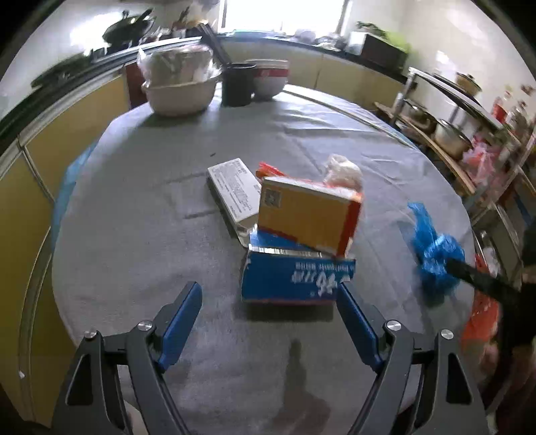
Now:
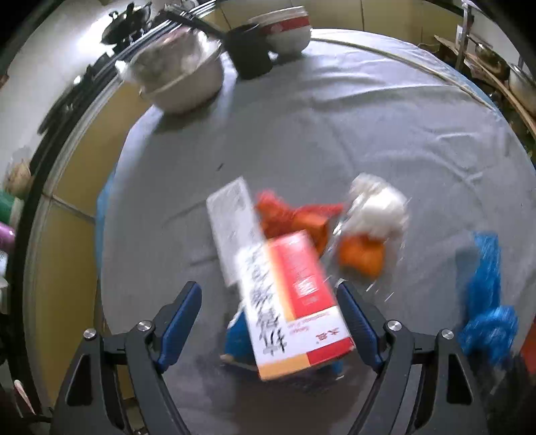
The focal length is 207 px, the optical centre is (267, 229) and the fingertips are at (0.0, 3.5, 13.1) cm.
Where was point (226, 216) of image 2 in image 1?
[229, 178]
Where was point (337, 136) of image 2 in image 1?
[303, 149]
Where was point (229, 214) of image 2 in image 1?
[232, 176]
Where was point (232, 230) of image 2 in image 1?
[236, 186]
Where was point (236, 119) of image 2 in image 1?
[224, 128]
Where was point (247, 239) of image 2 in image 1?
[252, 190]
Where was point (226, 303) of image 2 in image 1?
[227, 248]
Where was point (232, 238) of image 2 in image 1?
[237, 190]
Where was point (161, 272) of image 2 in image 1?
[148, 225]
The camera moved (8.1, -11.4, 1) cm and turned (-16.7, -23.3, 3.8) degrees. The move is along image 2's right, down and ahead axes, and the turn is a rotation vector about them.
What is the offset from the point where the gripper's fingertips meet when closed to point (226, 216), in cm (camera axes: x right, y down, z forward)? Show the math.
Same point in image 1: (229, 178)
Lens distortion: small
Without the rotation = (229, 178) rotated by (16.7, 23.3, -3.8) degrees = (310, 106)
Shift in y = 106 - 216 = -110 px
Pixels from centre = 106 - 229 = -123 px
Depth = (focal length × move down - pixels from centre × move ahead) / shift = (207 × (-11.4) - (-123) × 1) / (-110) = (-2359.8 - (-123)) / (-110) = -2236.8 / (-110) = 20.3 cm
Right of the camera = (x - centre x) × depth / focal length = (226 - 267) × 20.3 / 207 = -4.0 cm
Down from the camera = (y - centre y) × depth / focal length = (216 - 229) × 20.3 / 207 = -1.3 cm
From the fingertips = (right, down, depth) - fingertips = (-4.0, -1.3, 20.3) - (0.0, 3.5, 13.1) = (-4.0, -4.8, 7.2) cm
Is that point where the fingertips would close? no
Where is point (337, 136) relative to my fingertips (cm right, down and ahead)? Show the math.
Same point in image 1: (303, 149)
Lens distortion: large, but it mostly cancels out here
Without the rotation = (303, 149) rotated by (16.7, 23.3, -3.8) degrees = (412, 34)
Shift in y = 34 - 136 = -102 px
Pixels from centre = 34 - 229 = -195 px
Depth = (focal length × move down - pixels from centre × move ahead) / shift = (207 × (-11.4) - (-195) × 1) / (-102) = (-2359.8 - (-195)) / (-102) = -2164.8 / (-102) = 21.2 cm
Right of the camera ≈ 8.1 cm
Down from the camera ≈ -10.9 cm
From the fingertips = (right, down, depth) - fingertips = (8.1, -10.9, 21.2) - (0.0, 3.5, 13.1) = (8.1, -14.4, 8.1) cm
Is that point where the fingertips would close? no
